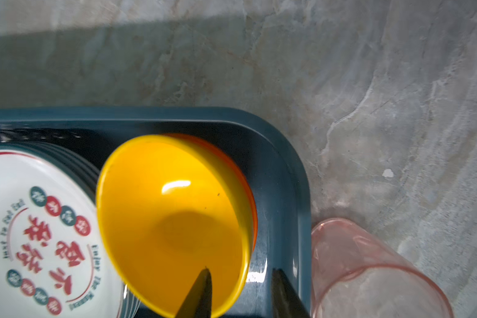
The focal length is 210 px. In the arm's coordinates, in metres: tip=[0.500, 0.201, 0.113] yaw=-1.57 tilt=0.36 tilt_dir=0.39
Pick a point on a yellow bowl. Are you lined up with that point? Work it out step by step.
Yellow bowl: at (178, 212)
Spot straight below the gripper: (241, 262)
Gap right in the image ≈ -0.051 m
Gap up in the image ≈ 0.009 m
Image right, in the arm's axes = (cos(yaw), sin(yaw)) = (cos(-1.57), sin(-1.57)) = (0.001, -1.000)
Image up, in the arm's axes = (-sin(yaw), cos(yaw)) = (1.000, 0.001)
Move = gap right * image right + gap up * image up = -0.051 * (0.001, -1.000) + 0.009 * (1.000, 0.001) = (0.009, 0.051) m
Target = tip + move = (0.500, 0.201) + (0.009, 0.051) = (0.509, 0.252) m
Length of the move = sqrt(0.009^2 + 0.051^2) = 0.052 m
Lined up (within 0.02 m)? 0.052 >= 0.02, so no
